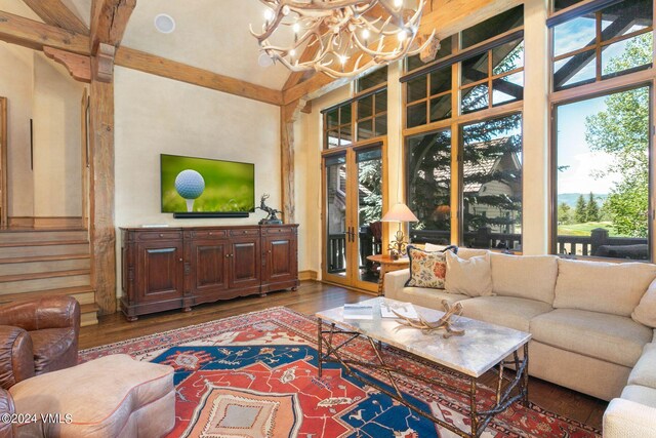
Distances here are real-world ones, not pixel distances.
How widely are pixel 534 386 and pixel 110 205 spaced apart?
473 centimetres

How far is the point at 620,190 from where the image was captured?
2.89 m

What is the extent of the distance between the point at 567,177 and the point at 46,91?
7459 mm

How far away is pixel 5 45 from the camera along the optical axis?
5.54 metres

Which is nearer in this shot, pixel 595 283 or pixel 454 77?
pixel 595 283

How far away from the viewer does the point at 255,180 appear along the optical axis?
216 inches

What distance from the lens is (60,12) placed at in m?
3.83

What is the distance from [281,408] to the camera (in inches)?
80.5

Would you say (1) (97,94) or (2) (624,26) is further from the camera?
(1) (97,94)

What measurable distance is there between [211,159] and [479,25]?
3936 millimetres

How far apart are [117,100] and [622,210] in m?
5.62

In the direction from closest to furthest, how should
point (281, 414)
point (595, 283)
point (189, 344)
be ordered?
point (281, 414) → point (595, 283) → point (189, 344)

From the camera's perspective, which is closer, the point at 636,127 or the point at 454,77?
the point at 636,127

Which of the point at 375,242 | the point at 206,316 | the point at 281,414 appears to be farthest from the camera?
the point at 375,242

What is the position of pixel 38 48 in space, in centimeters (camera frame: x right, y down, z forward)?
(-335, -197, 381)

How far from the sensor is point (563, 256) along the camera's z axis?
126 inches

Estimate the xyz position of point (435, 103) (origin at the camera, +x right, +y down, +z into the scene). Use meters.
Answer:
(1.38, -1.49, 4.25)

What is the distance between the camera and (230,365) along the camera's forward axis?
8.60ft

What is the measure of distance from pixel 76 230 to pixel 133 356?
10.0 feet

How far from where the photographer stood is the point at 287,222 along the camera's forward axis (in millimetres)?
5719

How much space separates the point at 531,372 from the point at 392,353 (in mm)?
1028

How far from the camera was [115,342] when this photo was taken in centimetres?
315

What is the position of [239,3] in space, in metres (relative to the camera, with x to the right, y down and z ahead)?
(-1.20, -2.90, 4.44)
